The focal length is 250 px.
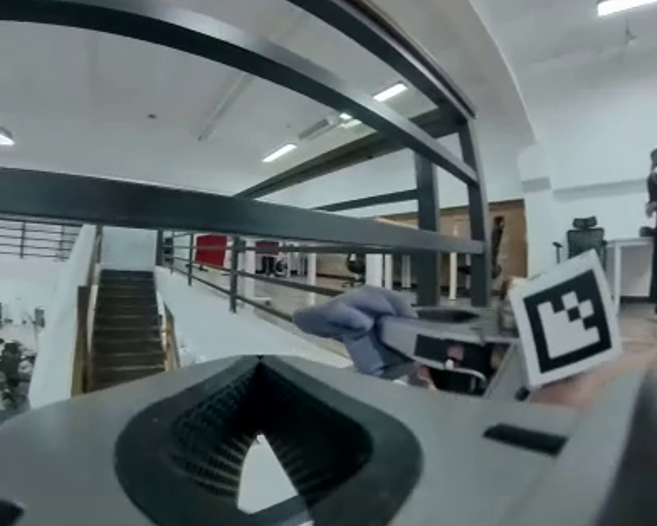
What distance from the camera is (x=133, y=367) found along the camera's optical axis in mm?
3272

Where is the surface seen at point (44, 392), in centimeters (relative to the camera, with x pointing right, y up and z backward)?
(-220.4, -121.3, -117.2)

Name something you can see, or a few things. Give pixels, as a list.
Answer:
- cloth (352, 315)

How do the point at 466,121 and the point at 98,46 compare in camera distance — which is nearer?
the point at 466,121

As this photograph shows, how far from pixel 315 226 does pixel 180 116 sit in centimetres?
636.8

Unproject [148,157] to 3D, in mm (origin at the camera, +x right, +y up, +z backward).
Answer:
(-4310, 2583, -4809)

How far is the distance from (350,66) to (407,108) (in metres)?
1.48

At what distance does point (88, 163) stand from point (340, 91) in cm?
683.1

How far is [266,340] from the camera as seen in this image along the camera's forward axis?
4.696 feet

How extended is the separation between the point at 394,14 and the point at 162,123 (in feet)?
17.99

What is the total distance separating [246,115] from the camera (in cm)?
470.1

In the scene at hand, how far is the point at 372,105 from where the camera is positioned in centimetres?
31.7

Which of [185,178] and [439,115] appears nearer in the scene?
[439,115]

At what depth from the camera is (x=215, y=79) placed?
3582mm

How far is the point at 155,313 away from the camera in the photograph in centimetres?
426.4

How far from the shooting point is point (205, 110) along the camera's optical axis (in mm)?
4477

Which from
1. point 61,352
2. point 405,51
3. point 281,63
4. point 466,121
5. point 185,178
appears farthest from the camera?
point 185,178

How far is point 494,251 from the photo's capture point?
145.22 inches
